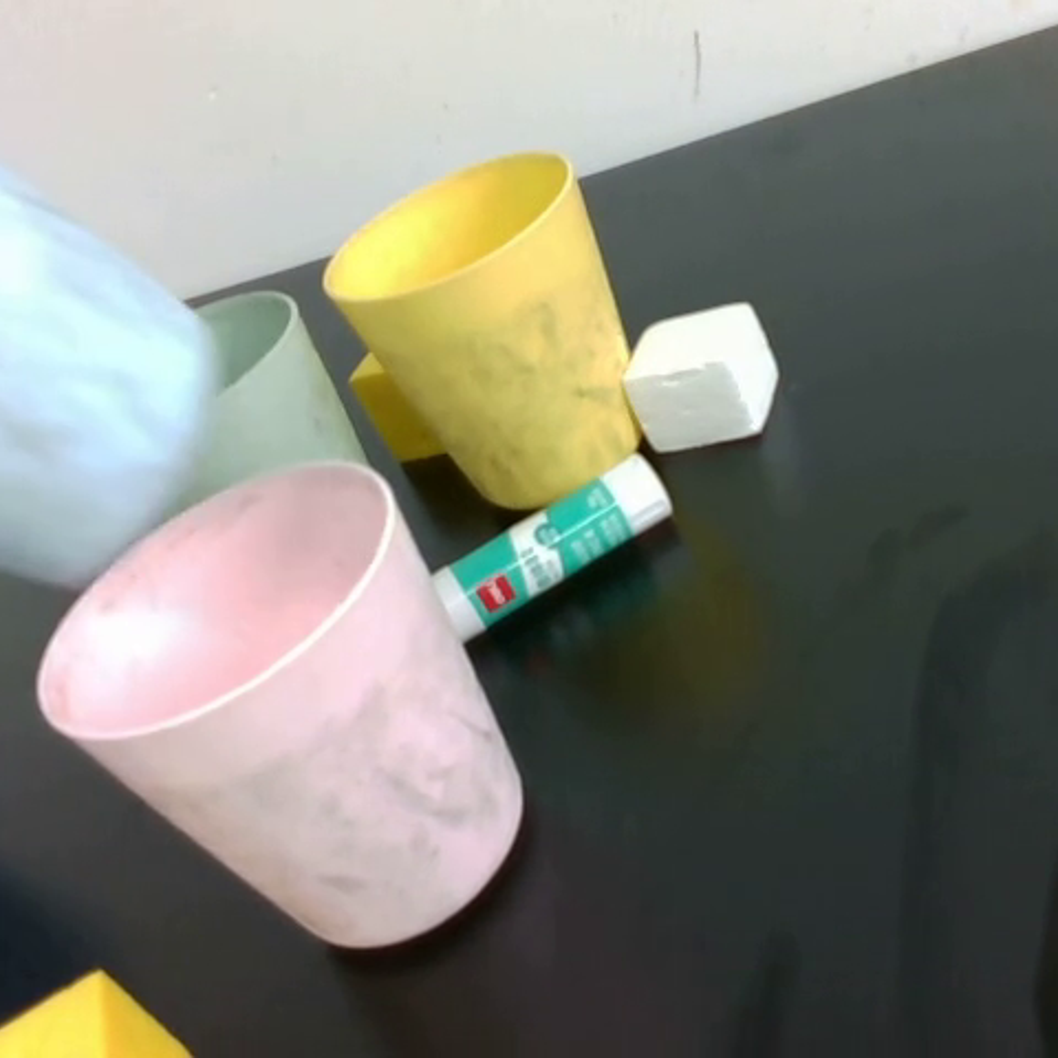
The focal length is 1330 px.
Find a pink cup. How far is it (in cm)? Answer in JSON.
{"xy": [261, 732], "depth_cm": 23.7}
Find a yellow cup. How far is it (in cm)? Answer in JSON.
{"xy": [472, 287], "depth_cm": 33.7}
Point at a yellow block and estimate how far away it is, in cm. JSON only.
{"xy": [373, 402], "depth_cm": 43.0}
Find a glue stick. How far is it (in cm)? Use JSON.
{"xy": [589, 523], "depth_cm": 35.2}
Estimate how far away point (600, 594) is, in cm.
35.0
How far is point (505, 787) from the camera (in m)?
0.29
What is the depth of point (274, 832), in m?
0.25
